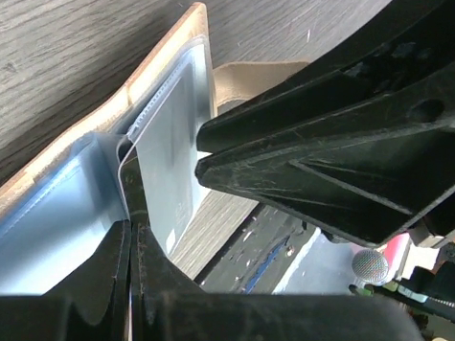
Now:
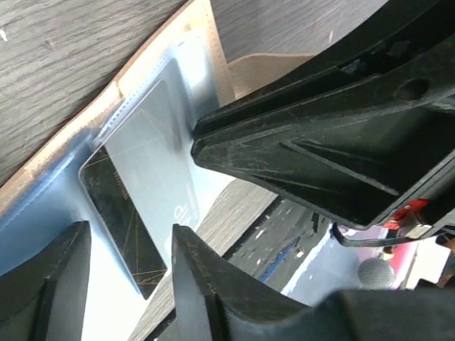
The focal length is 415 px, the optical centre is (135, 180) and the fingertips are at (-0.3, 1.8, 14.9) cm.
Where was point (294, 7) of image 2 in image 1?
[268, 9]
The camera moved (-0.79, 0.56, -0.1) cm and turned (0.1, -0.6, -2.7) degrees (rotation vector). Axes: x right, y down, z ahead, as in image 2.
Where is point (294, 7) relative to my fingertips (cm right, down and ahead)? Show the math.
Match in image 1: (268, 9)
Lens distortion: small
Without the rotation = (268, 9) rotated by (-0.1, 0.6, 2.7) degrees = (281, 16)
Parallax in x = 281 − 294 = -13 px
Pixels from centre = 281 − 135 = 146 px
Depth = (focal length × move right − pixels from centre × move ahead) ÷ parallax = (415 × (-0.79) − 146 × (-0.1)) ÷ (-13) = (-327.85 − (-14.6)) ÷ (-13) = -313.25 ÷ (-13) = 24.1 cm
Right of the camera = (x − centre x) × depth ÷ focal length = (294 − 135) × 24.1 ÷ 415 = 9.2 cm
Down from the camera = (y − centre y) × depth ÷ focal length = (7 − 180) × 24.1 ÷ 415 = -10.0 cm
Offset = (right, down, depth) − fingertips = (9.2, -10.0, 24.1) − (-0.3, 1.8, 14.9) = (9.5, -11.8, 9.2) cm
Would the fingertips close on that exact spot? no
